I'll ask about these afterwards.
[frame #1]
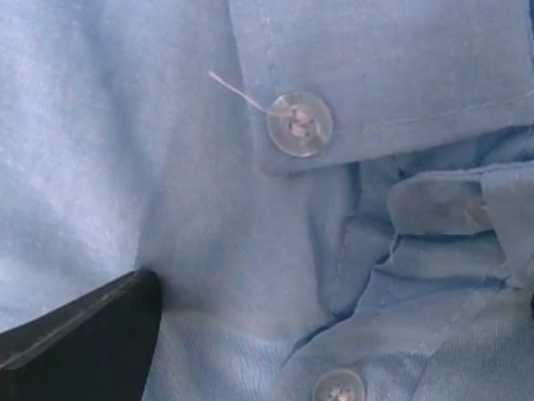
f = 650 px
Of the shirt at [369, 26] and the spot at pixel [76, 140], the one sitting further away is the spot at pixel [76, 140].
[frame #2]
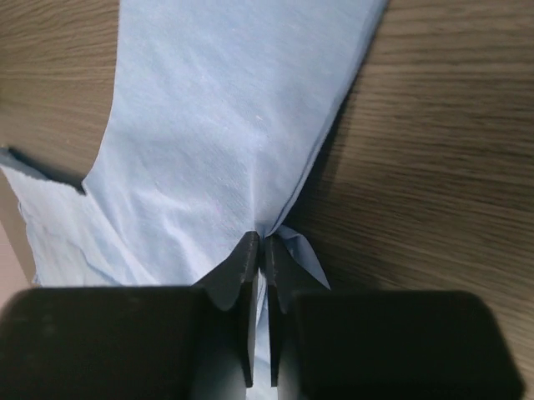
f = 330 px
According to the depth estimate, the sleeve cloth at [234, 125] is 0.152 m from the camera.
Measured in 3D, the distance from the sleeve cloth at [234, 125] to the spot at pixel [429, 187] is 0.087 m.
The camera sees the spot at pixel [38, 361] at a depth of 0.030 m.
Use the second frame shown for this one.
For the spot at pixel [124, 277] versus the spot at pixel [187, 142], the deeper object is the spot at pixel [124, 277].
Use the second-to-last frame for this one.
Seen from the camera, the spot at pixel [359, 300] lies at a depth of 0.142 m.
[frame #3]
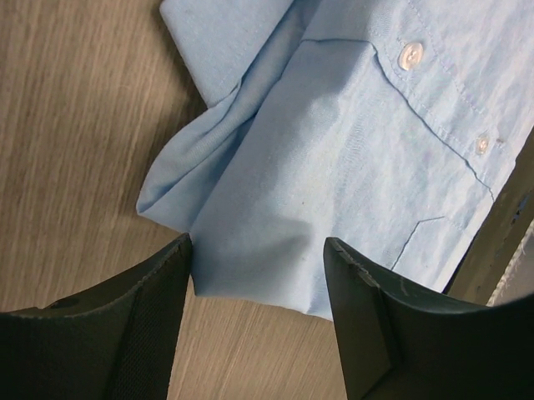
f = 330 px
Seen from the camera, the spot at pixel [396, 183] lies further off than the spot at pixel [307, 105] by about 0.041 m.
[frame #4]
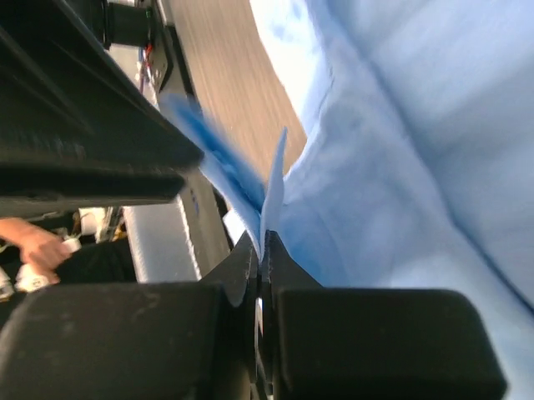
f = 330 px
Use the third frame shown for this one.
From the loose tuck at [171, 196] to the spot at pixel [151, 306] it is 0.069 m.
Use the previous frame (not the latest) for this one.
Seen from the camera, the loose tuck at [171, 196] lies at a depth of 0.154 m.
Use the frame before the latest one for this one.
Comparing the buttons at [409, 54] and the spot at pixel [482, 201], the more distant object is the spot at pixel [482, 201].
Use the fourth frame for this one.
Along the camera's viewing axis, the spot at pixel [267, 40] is 0.251 m out.
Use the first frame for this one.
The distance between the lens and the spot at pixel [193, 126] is 0.141 m.
